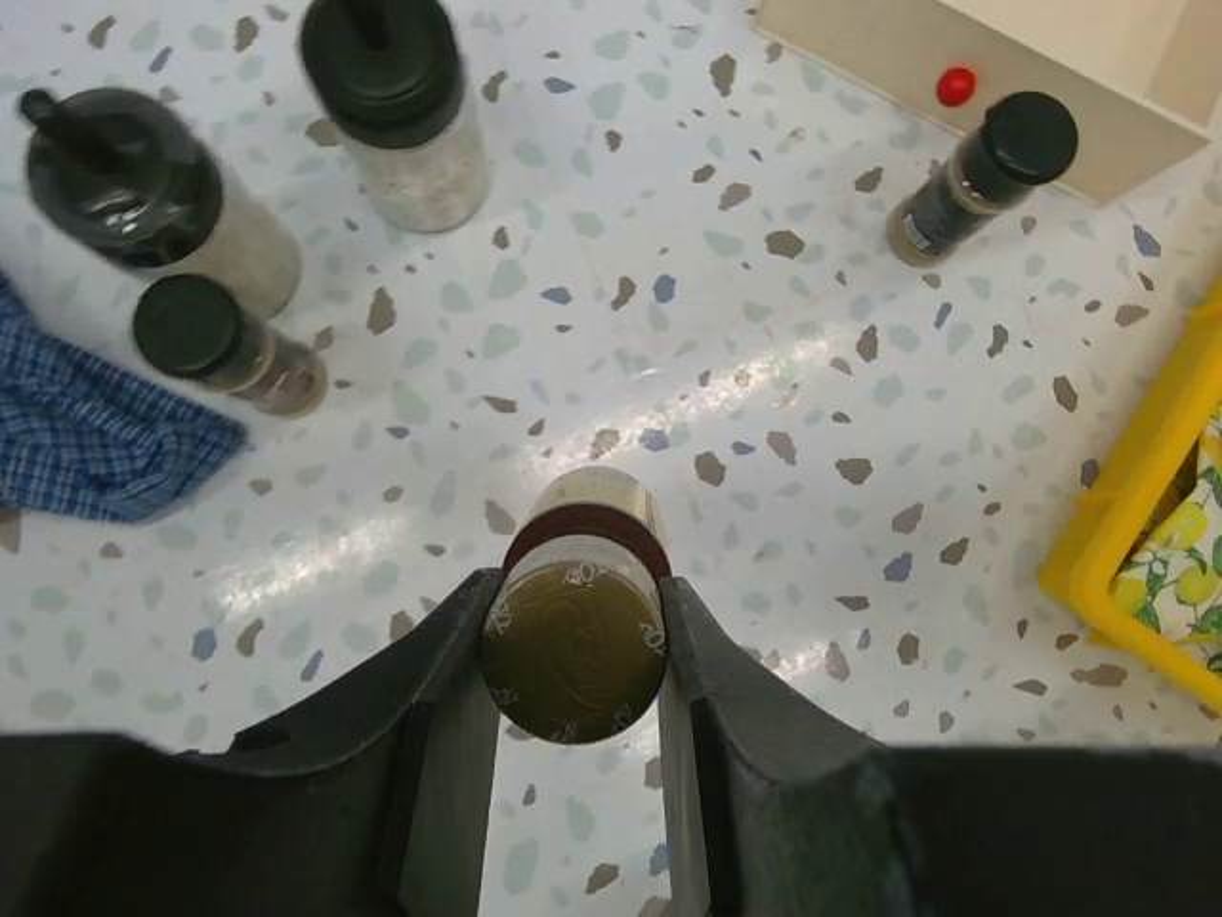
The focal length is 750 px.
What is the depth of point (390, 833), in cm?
6.8
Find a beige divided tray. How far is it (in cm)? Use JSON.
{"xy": [1135, 65], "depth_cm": 42.4}
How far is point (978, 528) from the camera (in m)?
0.397
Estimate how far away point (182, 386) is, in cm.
37.5
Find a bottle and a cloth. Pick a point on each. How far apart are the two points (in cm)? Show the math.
Bottle: at (121, 176), depth ≈ 27.2 cm
Cloth: at (100, 444), depth ≈ 33.7 cm
Gap in the image plane ≈ 11.1 cm
Depth gap = 33.7 - 27.2 = 6.5 cm
Total distance = √(gap in the image plane² + depth gap²) = √(11.1² + 6.5²) = 12.9 cm
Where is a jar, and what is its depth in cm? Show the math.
Location: (193, 333)
Opposite edges: (205, 387), (252, 316)
Size in pixels = √((252 - 205)² + (387 - 316)²) = 85 px
True size ≈ 3.3 cm
Depth = focal length · true size / size in pixels = 750 · 3.3 / 85 = 29.1 cm
